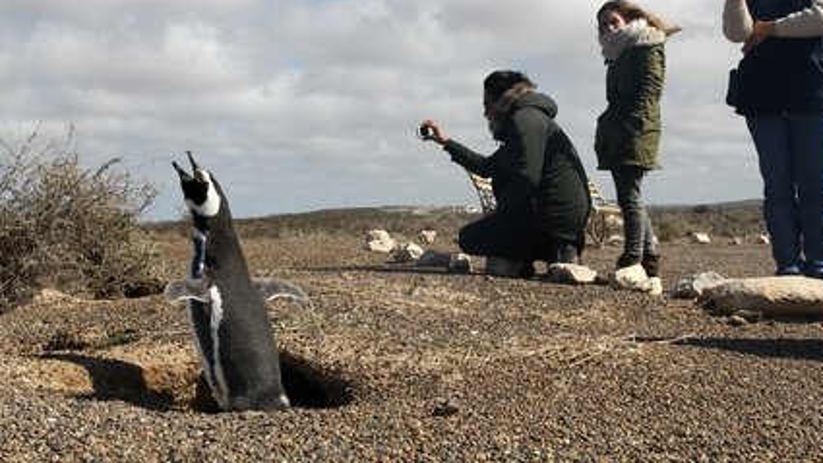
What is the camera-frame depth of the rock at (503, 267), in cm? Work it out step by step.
Opposite edges: (485, 265), (521, 270)
Real size across the view ≈ 28.7 cm
Size in the image = √((521 - 485)² + (270 - 265)²) = 36 px
Focal length ≈ 1110 px
Depth = focal length · real size / size in the image = 1110 · 28.7 / 36 = 884.9 cm
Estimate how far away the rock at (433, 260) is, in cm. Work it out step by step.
Opposite edges: (415, 261), (450, 262)
Real size across the view ≈ 30.3 cm
Size in the image = √((450 - 415)² + (262 - 261)²) = 35 px
Depth = focal length · real size / size in the image = 1110 · 30.3 / 35 = 960.9 cm
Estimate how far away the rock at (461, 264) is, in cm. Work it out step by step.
Opposite edges: (447, 267), (473, 267)
Real size across the view ≈ 21.4 cm
Size in the image = 473 - 447 = 26 px
Depth = focal length · real size / size in the image = 1110 · 21.4 / 26 = 913.6 cm
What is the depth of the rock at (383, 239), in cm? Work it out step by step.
Opposite edges: (364, 243), (397, 243)
Real size across the view ≈ 37.3 cm
Size in the image = 397 - 364 = 33 px
Depth = focal length · real size / size in the image = 1110 · 37.3 / 33 = 1254.6 cm
